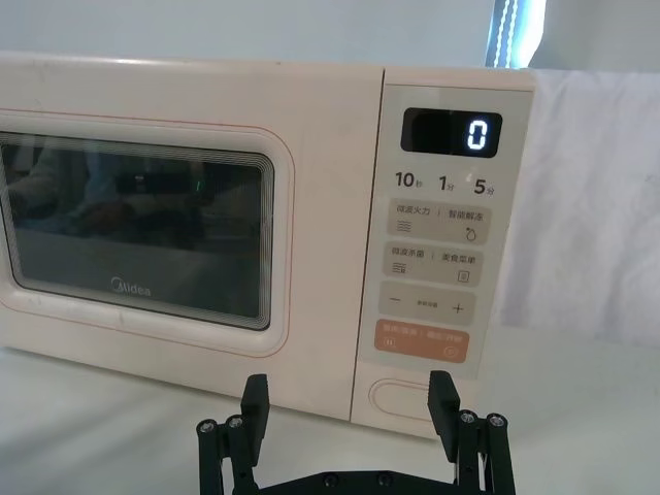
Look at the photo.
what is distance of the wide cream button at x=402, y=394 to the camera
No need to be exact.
about 11 inches
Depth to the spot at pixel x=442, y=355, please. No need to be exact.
about 10 inches
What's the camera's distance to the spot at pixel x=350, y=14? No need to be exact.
about 25 inches
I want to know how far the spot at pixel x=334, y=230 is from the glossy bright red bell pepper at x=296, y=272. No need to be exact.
not found
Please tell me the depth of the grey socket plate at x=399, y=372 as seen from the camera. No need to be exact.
no grey socket plate in view
